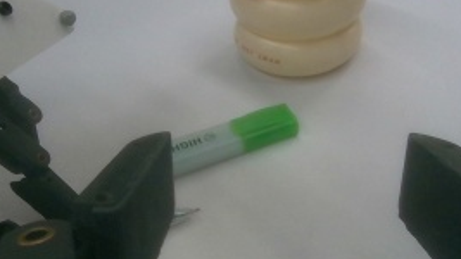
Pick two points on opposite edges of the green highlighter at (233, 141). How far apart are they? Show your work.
Physical size ~ 2.2 cm
Endpoints: (227, 122), (238, 155)
Size in the image = sqrt((238 - 227)**2 + (155 - 122)**2) = 35 px
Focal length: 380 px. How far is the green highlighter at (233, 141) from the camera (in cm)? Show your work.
Depth = focal length * physical size / size in the image = 380 * 2.2 / 35 = 23.9 cm
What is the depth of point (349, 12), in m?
0.26
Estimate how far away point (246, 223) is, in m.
0.20
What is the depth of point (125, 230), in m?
0.07
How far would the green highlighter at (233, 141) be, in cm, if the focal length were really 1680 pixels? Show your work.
Depth = focal length * physical size / size in the image = 1680 * 2.2 / 35 = 105.6 cm
